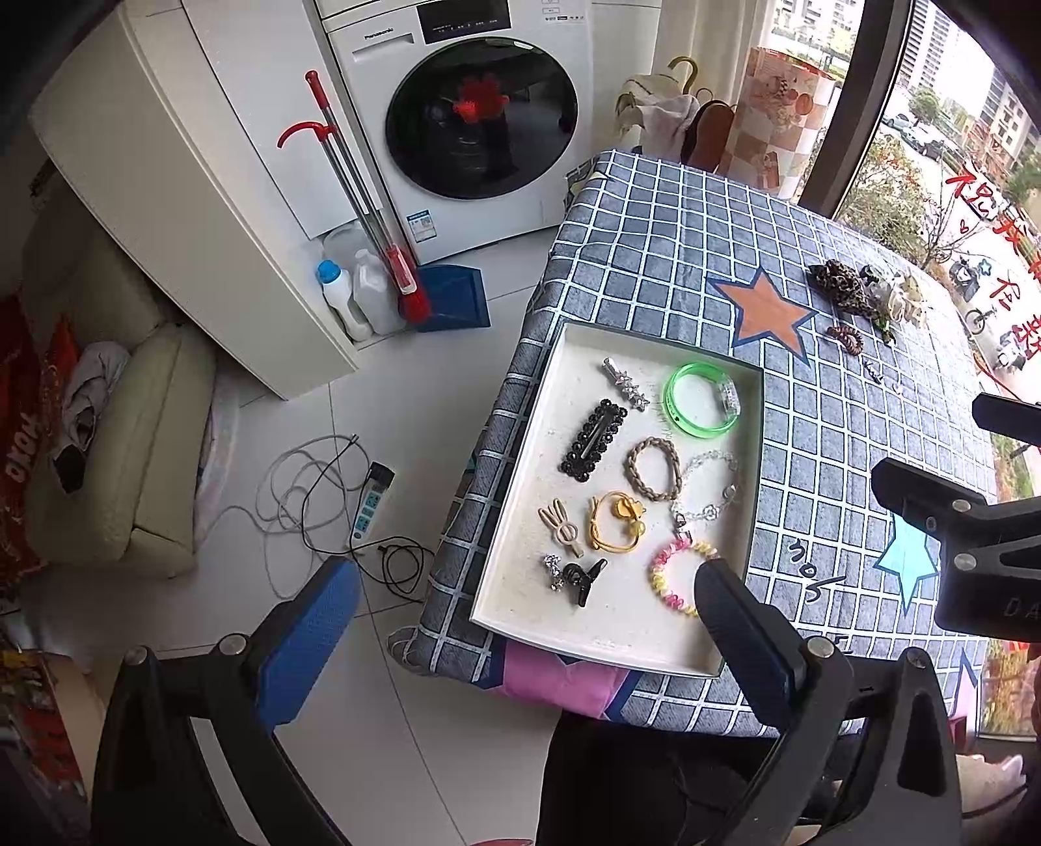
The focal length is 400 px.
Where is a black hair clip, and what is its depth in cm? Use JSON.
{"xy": [598, 433], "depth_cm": 36.4}
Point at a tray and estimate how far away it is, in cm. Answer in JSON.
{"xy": [623, 627], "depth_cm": 30.9}
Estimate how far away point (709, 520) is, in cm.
33.2
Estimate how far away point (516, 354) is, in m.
0.413
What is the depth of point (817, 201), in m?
0.709
